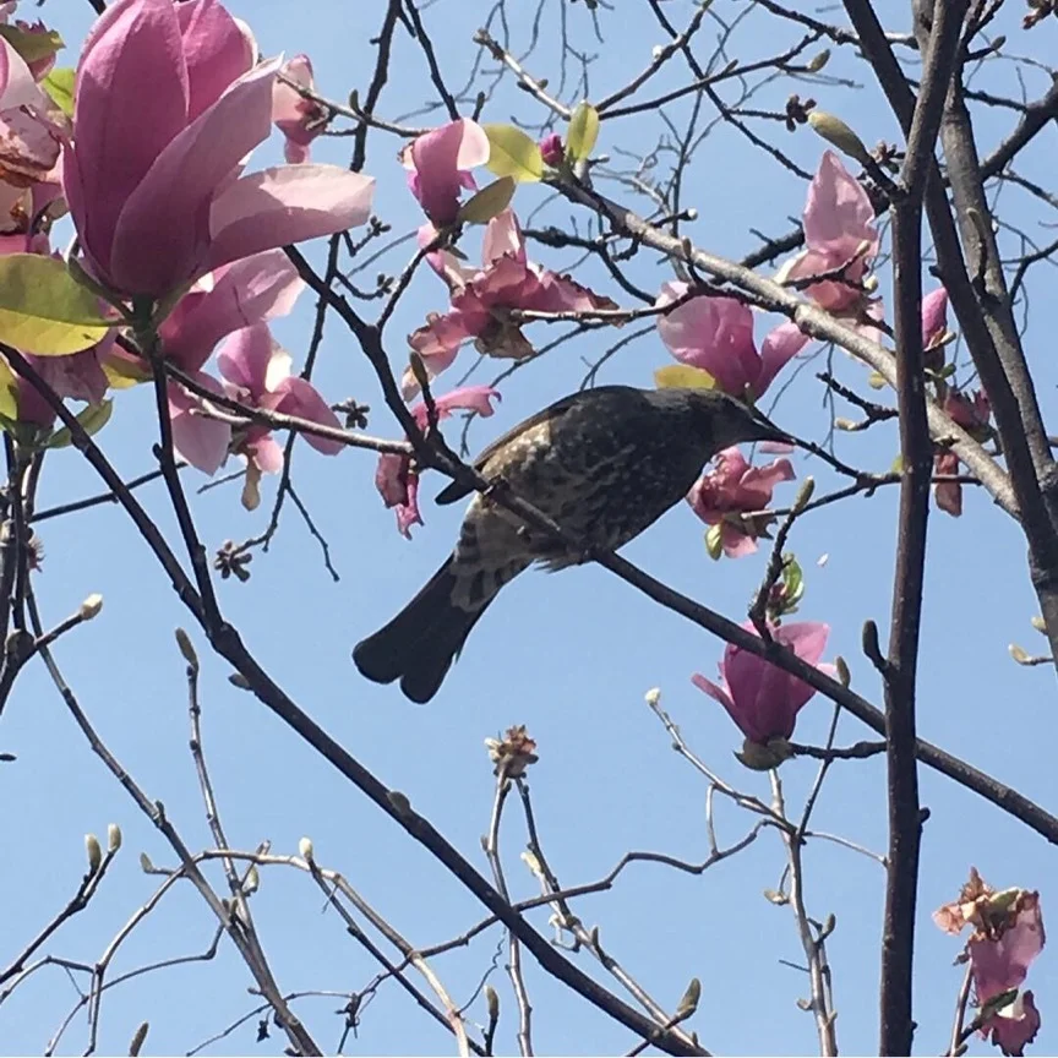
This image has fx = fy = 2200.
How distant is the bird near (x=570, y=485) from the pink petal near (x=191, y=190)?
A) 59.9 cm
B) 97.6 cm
A)
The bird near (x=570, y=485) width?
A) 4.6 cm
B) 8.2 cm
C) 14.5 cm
B)
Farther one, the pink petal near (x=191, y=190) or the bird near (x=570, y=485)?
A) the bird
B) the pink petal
A)
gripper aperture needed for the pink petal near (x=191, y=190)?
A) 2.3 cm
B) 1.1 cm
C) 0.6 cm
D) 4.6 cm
D)
